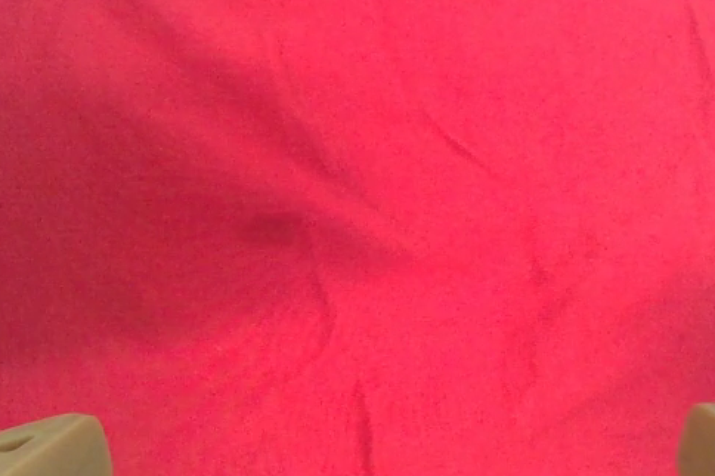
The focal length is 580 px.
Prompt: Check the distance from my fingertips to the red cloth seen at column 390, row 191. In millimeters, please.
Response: 150 millimeters

